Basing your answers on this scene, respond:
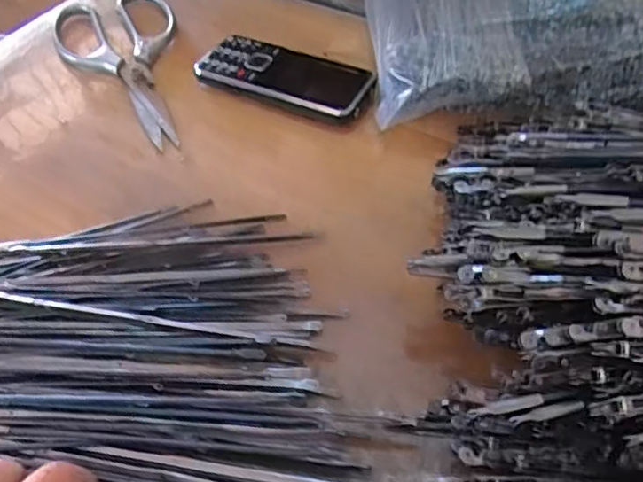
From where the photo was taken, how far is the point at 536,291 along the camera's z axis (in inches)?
9.78

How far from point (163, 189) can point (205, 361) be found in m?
0.14

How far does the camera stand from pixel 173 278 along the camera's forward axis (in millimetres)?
335

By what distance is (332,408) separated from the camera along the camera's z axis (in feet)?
0.96

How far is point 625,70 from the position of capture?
40.1 centimetres

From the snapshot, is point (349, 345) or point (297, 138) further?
point (297, 138)

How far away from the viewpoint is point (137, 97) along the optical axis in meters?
0.45

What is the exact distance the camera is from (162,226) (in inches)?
14.37

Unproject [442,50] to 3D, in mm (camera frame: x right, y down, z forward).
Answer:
(74, -117, 389)

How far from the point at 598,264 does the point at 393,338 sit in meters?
0.11

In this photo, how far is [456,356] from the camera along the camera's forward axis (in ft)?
1.01

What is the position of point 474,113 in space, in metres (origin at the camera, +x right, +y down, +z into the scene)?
(0.104, -0.087, 0.434)

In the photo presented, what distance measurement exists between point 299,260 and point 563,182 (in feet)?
0.47

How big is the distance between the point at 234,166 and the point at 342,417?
18.5 centimetres

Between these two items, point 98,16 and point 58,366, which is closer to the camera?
point 58,366

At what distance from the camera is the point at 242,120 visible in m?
0.43

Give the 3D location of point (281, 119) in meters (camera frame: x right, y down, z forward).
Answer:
(-0.027, -0.083, 0.427)

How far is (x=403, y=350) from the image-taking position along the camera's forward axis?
0.31 meters

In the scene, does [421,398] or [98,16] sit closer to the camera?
[421,398]

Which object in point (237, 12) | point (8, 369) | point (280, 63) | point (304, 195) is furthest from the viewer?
point (237, 12)

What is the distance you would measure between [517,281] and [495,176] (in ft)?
0.21

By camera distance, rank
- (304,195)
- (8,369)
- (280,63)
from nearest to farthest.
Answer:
1. (8,369)
2. (304,195)
3. (280,63)

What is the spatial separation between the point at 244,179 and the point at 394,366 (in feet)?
0.51
